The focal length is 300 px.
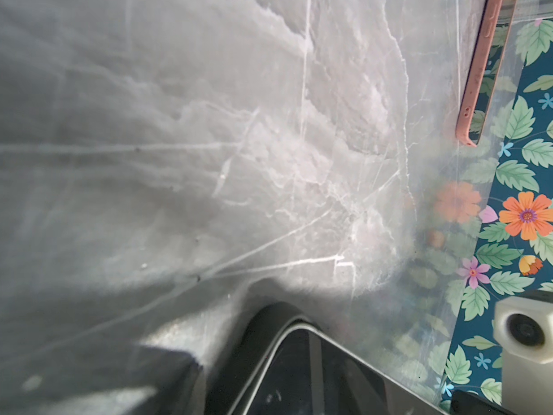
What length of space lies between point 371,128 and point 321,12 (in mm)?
61

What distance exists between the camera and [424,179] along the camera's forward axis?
0.773 feet

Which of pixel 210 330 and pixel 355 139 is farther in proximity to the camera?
pixel 355 139

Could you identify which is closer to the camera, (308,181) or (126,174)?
(126,174)

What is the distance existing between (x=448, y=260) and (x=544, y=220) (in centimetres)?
34.1

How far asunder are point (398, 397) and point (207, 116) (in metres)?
0.144

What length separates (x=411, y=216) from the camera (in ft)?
0.762

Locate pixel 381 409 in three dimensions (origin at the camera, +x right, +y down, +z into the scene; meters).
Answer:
(0.026, 0.046, 0.073)

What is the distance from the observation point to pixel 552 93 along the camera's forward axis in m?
0.572

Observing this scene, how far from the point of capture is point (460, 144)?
0.306 meters

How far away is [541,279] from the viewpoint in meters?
0.581

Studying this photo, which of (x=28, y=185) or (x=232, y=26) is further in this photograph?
(x=232, y=26)

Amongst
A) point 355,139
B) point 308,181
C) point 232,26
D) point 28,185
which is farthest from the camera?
point 355,139

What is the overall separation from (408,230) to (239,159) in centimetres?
18.8

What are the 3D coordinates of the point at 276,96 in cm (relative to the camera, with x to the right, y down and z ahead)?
(0.0, -3.2, 9.3)

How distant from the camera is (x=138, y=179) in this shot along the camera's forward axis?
0.065m

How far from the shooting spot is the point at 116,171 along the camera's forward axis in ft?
0.200

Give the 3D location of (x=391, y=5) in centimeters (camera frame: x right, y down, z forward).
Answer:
(5.2, -8.6, 13.6)

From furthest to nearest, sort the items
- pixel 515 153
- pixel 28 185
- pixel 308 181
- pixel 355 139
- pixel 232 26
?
1. pixel 515 153
2. pixel 355 139
3. pixel 308 181
4. pixel 232 26
5. pixel 28 185

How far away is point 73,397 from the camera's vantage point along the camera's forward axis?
0.065 metres

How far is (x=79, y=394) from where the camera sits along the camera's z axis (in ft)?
0.217

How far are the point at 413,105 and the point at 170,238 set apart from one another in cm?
16.8

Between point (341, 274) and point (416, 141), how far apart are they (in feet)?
0.349
